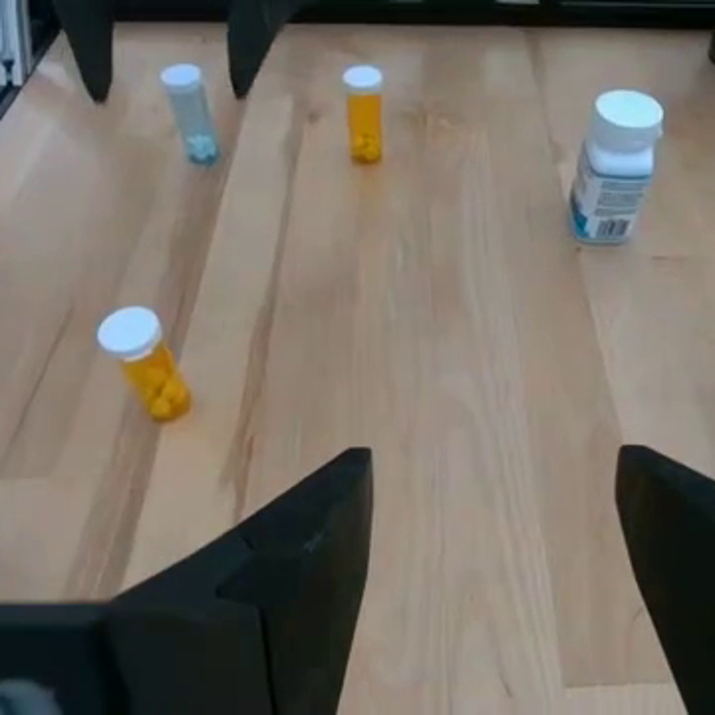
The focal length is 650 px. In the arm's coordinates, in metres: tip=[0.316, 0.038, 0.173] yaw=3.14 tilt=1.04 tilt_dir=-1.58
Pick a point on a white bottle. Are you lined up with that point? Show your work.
White bottle: pixel (616, 155)
Where the gripper would land if lowered straight down: (458, 699)
Gap right in the picture ≈ 0.097 m
Gap up in the picture ≈ 0.270 m
Picture right, in the arm's axes = (cos(yaw), sin(yaw)) = (cos(3.14), sin(3.14)) = (-1.000, 0.002)
Picture up, in the arm's axes = (-sin(yaw), cos(yaw)) = (-0.002, -1.000)
Move = gap right × picture right + gap up × picture up = 0.097 × (-1.000, 0.002) + 0.270 × (-0.002, -1.000) = (-0.098, -0.270) m
Goal = tip + move = (0.316, 0.038) + (-0.098, -0.270) = (0.218, -0.232) m
Length of the move = √((-0.098)² + (-0.270)²) = 0.287 m
Lined up (within 0.02 m)? 0.287 ≥ 0.02, so no
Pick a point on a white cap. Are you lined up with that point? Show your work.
White cap: pixel (132, 334)
Where the gripper would land if lowered straight down: (458, 699)
Gap right in the picture ≈ -0.143 m
Gap up in the picture ≈ 0.132 m
Picture right, in the arm's axes = (cos(yaw), sin(yaw)) = (cos(3.14), sin(3.14)) = (-1.000, 0.002)
Picture up, in the arm's axes = (-sin(yaw), cos(yaw)) = (-0.002, -1.000)
Move = gap right × picture right + gap up × picture up = -0.143 × (-1.000, 0.002) + 0.132 × (-0.002, -1.000) = (0.143, -0.132) m
Goal = tip + move = (0.316, 0.038) + (0.143, -0.132) = (0.459, -0.094) m
Length of the move = √(0.143² + (-0.132)²) = 0.195 m
Lined up (within 0.02 m)? 0.195 ≥ 0.02, so no
